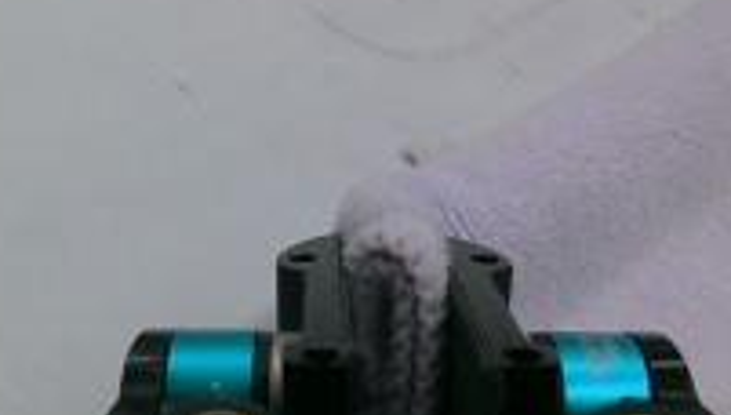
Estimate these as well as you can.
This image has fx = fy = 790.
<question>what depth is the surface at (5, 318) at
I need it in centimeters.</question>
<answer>14.7</answer>
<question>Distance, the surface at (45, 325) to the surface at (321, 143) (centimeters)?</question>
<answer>7.3</answer>
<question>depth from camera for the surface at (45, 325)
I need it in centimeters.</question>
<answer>14.6</answer>
